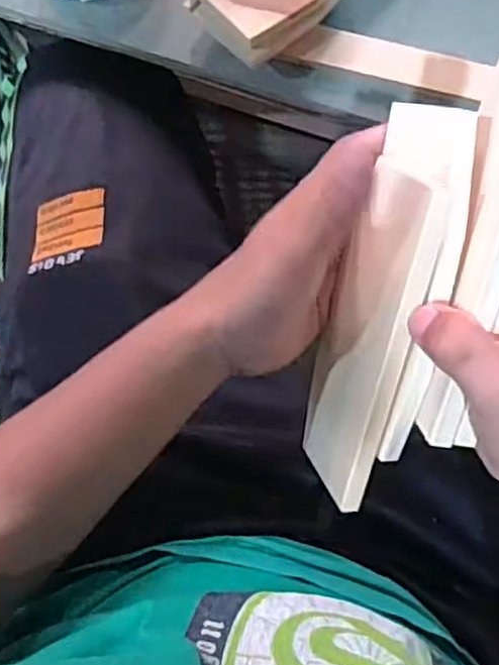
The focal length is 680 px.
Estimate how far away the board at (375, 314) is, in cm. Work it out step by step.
Edge pixels: (415, 177), (322, 482)
Real size ≈ 17.0 cm
Size in pixels = √((415 - 322)² + (482 - 177)²) = 319 px
Depth = focal length × real size / size in pixels = 680 × 17.0 / 319 = 36.2 cm
